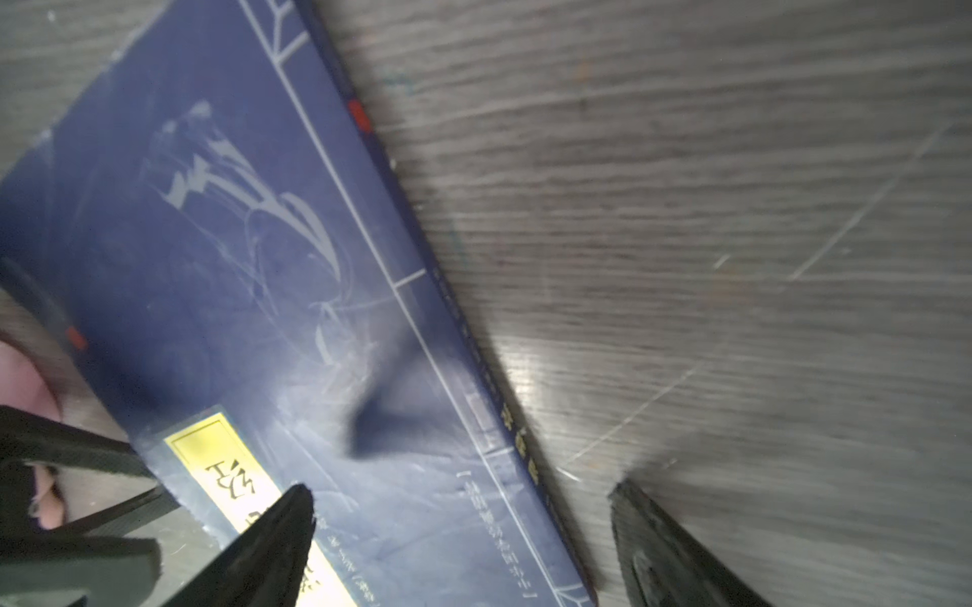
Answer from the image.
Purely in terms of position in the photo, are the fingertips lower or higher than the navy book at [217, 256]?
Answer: The fingertips are lower in the photo.
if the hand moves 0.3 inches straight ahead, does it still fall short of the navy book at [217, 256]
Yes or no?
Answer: Yes.
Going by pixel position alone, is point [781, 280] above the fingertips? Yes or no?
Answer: Yes.
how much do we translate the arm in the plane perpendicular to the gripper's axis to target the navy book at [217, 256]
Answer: Translate 2.8 inches left and 2.3 inches up.
